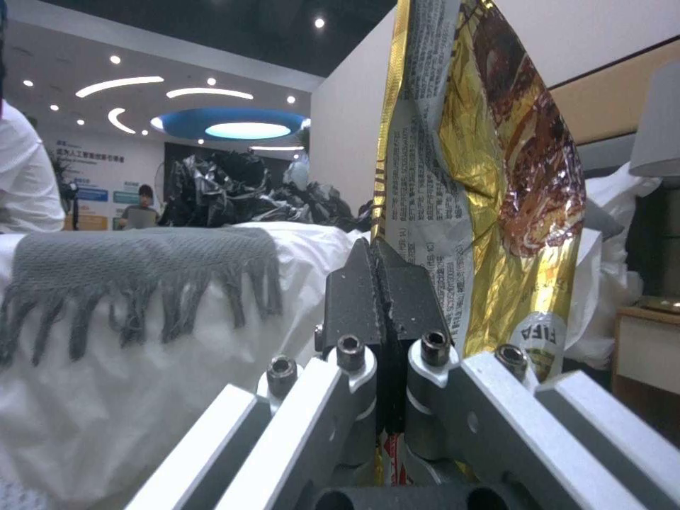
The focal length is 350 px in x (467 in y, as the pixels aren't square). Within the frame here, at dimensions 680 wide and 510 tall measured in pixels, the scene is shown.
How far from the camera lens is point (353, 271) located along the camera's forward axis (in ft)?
0.423

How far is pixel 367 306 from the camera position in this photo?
0.374 feet
